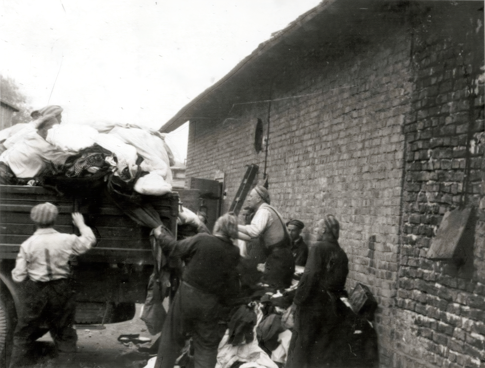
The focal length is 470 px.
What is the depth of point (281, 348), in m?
4.785
